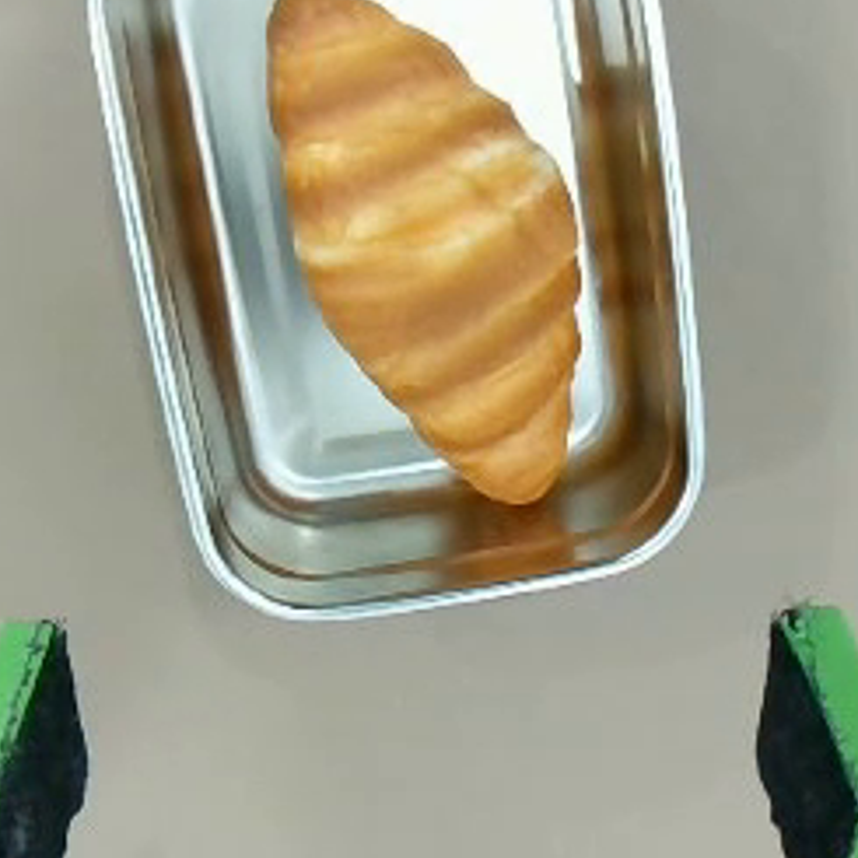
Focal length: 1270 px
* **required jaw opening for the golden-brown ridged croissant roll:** 0.065 m
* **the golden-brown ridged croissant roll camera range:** 0.296 m
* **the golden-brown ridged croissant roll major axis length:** 0.117 m
